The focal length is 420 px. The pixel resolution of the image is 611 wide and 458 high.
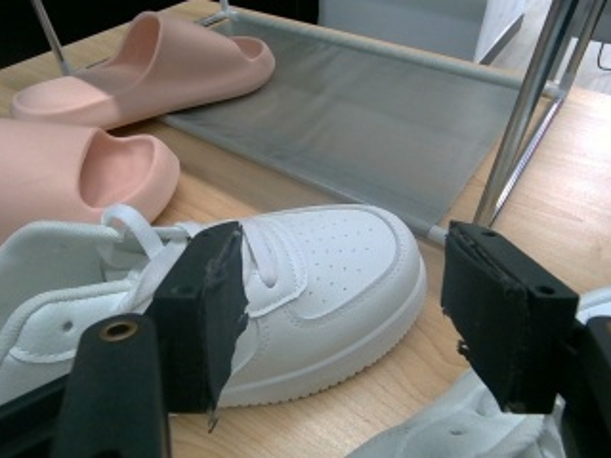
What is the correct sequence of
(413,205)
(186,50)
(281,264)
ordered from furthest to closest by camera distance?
(186,50) → (413,205) → (281,264)

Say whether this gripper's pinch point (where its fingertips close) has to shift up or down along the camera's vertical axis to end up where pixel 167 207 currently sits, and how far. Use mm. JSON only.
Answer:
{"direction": "up", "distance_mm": 24}

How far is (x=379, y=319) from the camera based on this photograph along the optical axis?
8.18 inches

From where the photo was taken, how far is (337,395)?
0.720 ft

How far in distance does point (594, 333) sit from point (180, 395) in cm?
6.9

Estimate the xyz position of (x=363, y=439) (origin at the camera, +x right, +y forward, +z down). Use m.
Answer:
(0.029, 0.203, 0.104)

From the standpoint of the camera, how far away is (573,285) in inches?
10.35

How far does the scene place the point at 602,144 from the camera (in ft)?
1.198

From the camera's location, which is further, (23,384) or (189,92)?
(189,92)

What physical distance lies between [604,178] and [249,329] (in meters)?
0.319

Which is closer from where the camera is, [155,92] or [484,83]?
[155,92]

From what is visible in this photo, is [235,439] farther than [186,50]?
No

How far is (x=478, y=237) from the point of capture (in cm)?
9.2

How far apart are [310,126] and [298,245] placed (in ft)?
0.713

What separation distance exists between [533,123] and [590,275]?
18.2 centimetres

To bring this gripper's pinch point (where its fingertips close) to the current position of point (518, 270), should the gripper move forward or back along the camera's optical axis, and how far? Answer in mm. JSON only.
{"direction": "back", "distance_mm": 35}

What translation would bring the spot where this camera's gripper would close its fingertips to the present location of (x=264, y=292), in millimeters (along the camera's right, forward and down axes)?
(-28, 72, 22)

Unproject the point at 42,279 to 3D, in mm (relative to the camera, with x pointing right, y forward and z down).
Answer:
(-123, 193, 24)

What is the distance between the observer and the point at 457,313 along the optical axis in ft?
0.311

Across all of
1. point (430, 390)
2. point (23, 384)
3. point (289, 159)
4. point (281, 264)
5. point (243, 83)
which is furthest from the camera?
point (243, 83)

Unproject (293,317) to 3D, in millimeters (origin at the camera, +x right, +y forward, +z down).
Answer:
(-6, 187, 40)

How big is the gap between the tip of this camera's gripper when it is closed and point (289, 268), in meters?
0.084

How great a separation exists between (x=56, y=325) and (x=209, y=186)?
218mm

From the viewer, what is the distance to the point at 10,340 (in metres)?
0.135

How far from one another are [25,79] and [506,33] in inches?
81.68

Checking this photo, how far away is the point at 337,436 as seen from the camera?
20.5 cm

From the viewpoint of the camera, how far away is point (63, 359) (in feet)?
0.461
